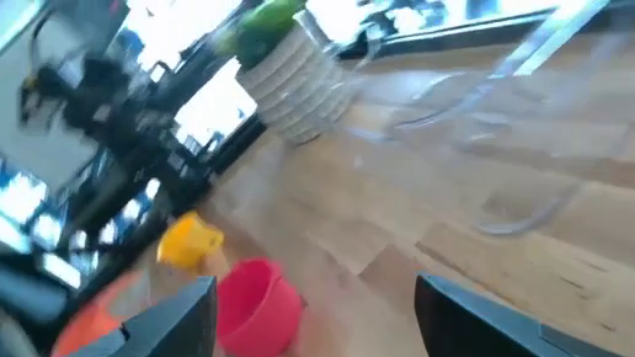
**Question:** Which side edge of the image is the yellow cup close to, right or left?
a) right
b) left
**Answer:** b

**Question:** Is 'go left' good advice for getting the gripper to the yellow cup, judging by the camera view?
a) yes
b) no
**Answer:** a

